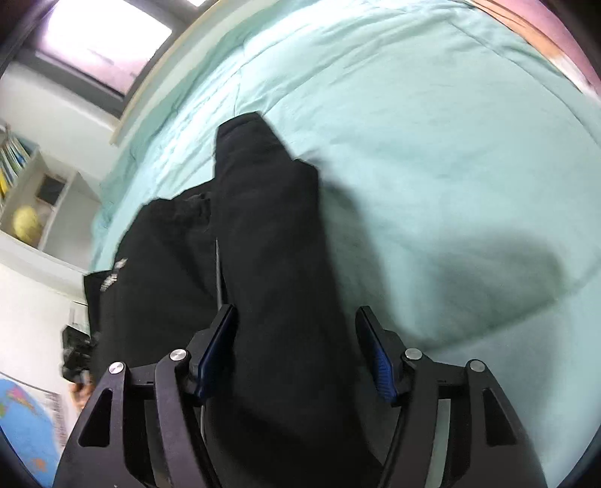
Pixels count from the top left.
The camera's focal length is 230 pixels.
[INFO] the spot at (240, 187) z-depth: 146 mm
[INFO] more remote of the spot at (261, 90) and the spot at (283, 368): the spot at (261, 90)
[INFO] camera-to-mint-green cover near (432, 150) distance: 126 mm
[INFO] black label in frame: no
